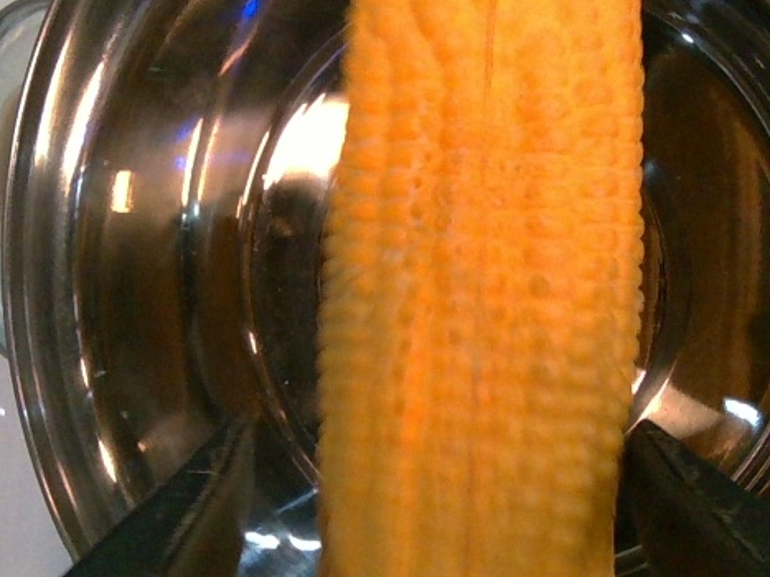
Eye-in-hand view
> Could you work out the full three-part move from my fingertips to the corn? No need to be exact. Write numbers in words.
Zero centimetres to the right, then three centimetres up, then zero centimetres back
